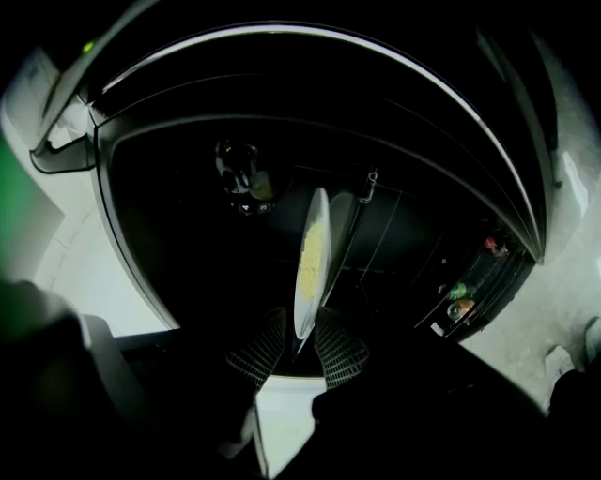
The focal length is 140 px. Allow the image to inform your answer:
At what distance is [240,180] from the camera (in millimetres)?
77

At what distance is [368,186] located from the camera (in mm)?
64

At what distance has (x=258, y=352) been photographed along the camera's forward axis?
0.222 ft

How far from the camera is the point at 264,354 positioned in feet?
0.24

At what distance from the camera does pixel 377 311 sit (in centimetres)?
32.6

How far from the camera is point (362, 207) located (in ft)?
0.24

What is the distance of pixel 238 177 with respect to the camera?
0.248 ft

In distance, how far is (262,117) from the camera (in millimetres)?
36

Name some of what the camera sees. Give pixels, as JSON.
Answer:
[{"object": "white plate", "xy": [310, 262]}]
